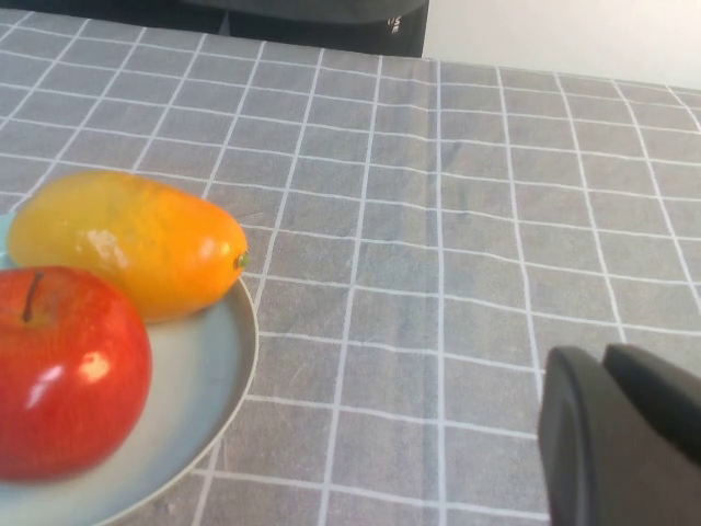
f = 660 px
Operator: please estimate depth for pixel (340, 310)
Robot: 0.37 m
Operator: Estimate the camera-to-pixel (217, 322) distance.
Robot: 0.33 m
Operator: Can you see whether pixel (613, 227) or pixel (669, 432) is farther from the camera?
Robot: Pixel (613, 227)
